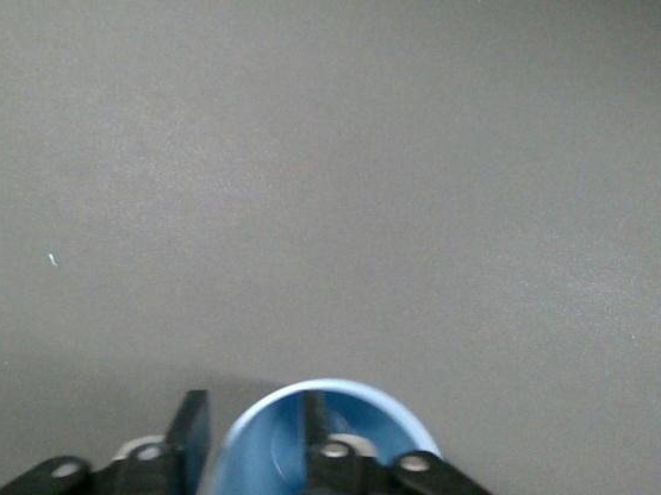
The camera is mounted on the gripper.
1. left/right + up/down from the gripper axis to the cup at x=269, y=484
right: 0.4 cm, down: 3.5 cm
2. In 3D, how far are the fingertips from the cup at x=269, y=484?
4.5 cm
